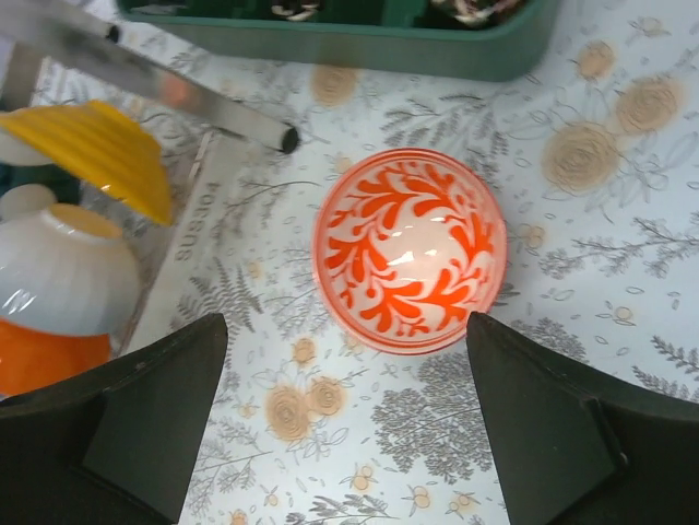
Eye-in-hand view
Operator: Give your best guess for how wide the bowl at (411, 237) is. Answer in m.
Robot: Approx. 0.113 meters
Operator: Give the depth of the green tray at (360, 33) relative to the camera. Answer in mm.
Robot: Approx. 219 millimeters
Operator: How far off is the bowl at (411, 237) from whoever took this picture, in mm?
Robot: Approx. 284 millimeters
